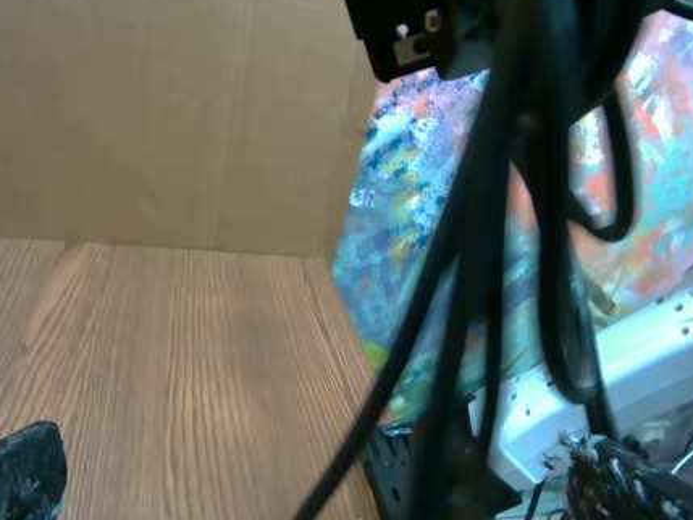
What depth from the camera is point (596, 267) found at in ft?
3.73

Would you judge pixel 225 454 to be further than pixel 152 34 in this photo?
No

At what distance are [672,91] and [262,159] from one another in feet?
2.41

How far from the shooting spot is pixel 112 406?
1.790 feet

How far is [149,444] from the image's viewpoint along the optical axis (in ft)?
1.69

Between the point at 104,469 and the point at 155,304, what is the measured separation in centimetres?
27.1

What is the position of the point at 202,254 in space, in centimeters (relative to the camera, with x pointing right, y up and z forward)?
(-23.7, 0.9, 85.5)

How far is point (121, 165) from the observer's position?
75.7 cm

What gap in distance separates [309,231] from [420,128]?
25.2 centimetres

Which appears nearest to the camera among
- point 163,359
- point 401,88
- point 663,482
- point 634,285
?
point 663,482

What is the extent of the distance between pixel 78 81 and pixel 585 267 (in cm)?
100.1

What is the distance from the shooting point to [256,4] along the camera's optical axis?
0.70 metres

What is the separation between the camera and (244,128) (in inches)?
30.63

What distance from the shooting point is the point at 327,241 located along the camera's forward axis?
3.004ft

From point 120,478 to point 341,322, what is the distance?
38.2 cm

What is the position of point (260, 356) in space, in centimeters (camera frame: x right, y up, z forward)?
(-11.1, -12.4, 67.1)

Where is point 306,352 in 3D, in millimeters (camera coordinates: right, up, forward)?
(-55, -124, 699)

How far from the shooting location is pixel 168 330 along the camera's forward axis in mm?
673

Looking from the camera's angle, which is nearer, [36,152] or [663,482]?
[663,482]

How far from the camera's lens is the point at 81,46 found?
66.8 cm

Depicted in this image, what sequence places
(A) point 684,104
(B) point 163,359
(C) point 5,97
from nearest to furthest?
(B) point 163,359 → (C) point 5,97 → (A) point 684,104

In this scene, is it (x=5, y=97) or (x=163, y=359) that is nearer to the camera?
(x=163, y=359)

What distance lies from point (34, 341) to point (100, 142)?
0.30m
